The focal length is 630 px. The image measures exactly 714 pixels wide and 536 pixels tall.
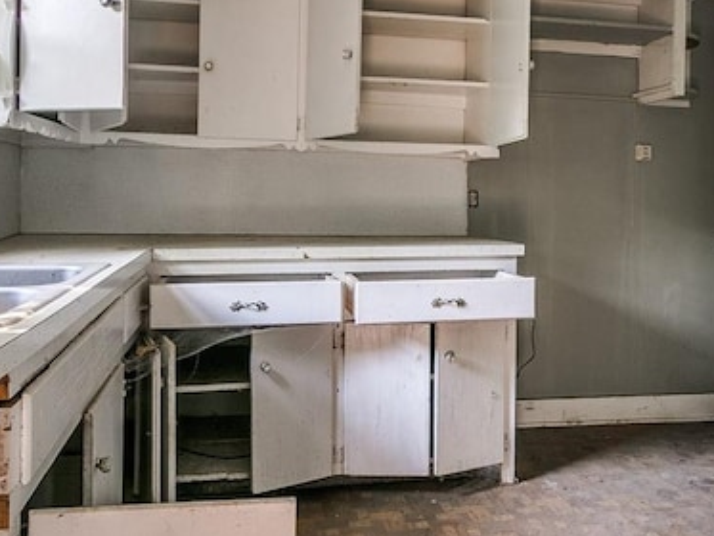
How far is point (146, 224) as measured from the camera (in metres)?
2.53

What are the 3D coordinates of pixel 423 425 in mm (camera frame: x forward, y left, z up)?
(2187, -230, -529)

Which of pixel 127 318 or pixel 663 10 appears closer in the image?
pixel 127 318

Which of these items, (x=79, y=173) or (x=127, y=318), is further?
(x=79, y=173)

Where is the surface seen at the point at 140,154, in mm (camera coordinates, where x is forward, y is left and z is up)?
(2494, 861, 460)

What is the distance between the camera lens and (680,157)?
2.95 metres

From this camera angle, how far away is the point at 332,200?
8.65 ft

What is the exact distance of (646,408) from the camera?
3.00 meters

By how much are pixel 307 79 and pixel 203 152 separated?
0.55 m

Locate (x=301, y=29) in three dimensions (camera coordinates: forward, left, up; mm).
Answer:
(2286, 207, 897)

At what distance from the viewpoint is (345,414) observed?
7.01 ft

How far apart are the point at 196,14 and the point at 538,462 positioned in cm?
222

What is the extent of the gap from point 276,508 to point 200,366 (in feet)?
4.53

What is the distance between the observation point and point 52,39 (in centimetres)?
162

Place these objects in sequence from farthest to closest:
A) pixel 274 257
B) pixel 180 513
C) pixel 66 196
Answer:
1. pixel 66 196
2. pixel 274 257
3. pixel 180 513

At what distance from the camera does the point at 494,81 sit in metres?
2.34

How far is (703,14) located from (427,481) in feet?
8.30

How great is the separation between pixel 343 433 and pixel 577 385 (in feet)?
4.39

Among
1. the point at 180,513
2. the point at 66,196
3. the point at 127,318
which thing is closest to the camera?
the point at 180,513

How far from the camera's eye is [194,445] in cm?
227

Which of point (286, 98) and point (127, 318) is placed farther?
point (286, 98)

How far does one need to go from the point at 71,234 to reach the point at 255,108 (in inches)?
34.0

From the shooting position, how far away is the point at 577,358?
294 cm
